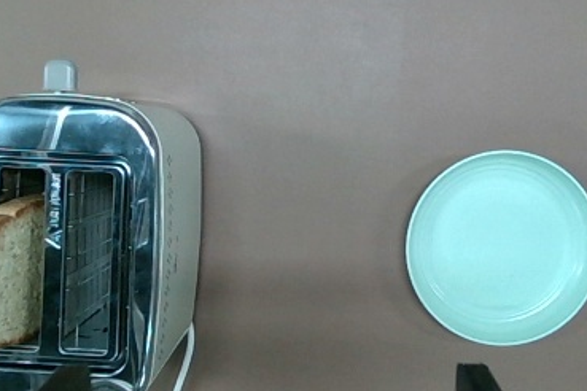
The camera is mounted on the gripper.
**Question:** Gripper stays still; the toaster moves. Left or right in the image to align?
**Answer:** Right

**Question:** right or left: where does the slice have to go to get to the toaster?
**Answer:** Right

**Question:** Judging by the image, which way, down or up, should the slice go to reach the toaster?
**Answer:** Up

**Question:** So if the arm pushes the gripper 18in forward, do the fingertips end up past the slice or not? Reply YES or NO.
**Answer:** YES

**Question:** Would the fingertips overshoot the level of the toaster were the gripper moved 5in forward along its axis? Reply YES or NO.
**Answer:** NO

